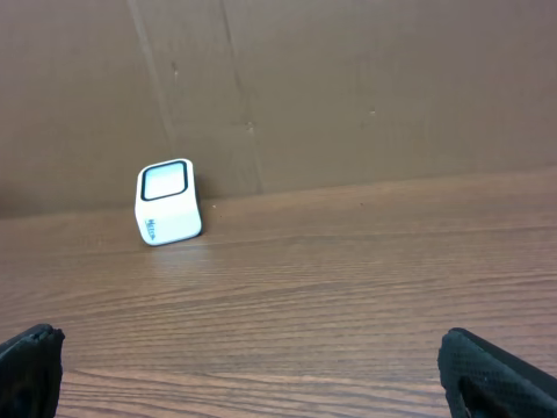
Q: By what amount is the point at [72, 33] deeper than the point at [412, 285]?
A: Roughly 8.0in.
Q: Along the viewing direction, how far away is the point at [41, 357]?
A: Roughly 3.3in.
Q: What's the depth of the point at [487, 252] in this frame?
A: Roughly 16.1in.
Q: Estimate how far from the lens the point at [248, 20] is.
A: Roughly 21.0in.
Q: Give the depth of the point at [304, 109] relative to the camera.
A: Roughly 22.9in.
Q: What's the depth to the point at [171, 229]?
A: Roughly 21.2in.
